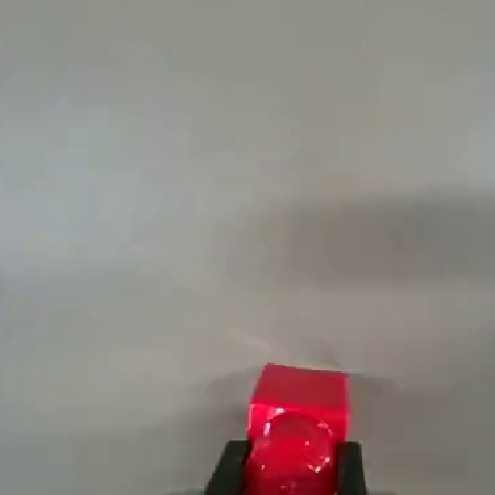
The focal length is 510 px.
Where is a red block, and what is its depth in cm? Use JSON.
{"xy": [294, 444], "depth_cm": 14.0}
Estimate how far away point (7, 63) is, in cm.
16.9
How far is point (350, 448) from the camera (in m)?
0.14
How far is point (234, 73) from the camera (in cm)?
17.2
